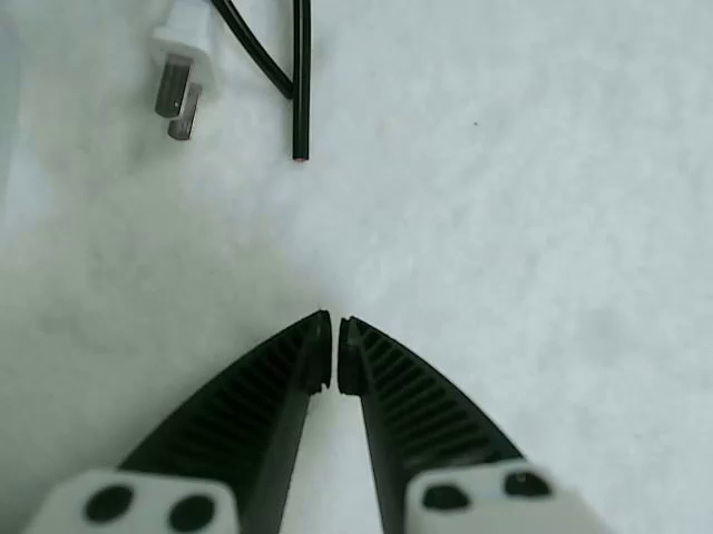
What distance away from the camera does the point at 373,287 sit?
0.132 m

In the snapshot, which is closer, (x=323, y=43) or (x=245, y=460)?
(x=245, y=460)

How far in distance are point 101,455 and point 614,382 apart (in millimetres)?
132

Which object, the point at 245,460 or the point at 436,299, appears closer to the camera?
the point at 245,460

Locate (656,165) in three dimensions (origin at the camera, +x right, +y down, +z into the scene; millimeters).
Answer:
(79, -28, 139)

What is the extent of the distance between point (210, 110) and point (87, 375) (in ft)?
0.243

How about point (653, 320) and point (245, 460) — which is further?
point (653, 320)

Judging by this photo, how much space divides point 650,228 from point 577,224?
0.79 inches

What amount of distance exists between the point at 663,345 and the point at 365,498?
8.9cm

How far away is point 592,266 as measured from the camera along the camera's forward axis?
0.136 meters

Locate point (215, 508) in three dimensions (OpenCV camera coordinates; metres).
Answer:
(-0.021, 0.034, 0.071)

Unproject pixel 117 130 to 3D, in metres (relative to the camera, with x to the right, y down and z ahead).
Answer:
(-0.064, -0.035, 0.130)

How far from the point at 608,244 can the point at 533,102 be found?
1.71 inches

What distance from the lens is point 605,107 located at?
13.9cm

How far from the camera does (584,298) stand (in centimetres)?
13.5

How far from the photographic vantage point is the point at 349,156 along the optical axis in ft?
0.438

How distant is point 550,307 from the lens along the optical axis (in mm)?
134

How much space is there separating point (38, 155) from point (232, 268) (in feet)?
0.187

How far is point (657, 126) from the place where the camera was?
5.49 inches

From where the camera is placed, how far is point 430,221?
5.26 inches

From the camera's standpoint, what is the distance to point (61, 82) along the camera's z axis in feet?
0.426
